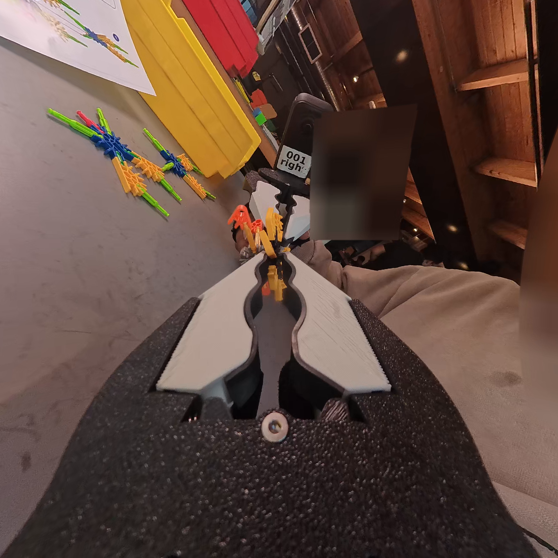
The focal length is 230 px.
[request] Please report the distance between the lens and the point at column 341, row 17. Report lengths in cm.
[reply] approx. 425 cm
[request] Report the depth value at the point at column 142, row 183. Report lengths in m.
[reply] approx. 0.23 m
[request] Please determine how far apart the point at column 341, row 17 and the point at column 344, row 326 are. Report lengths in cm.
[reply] approx. 643 cm
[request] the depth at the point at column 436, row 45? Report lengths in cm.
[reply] approx. 289 cm
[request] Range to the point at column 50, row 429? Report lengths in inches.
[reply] approx. 4 in
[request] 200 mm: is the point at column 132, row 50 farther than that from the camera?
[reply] yes
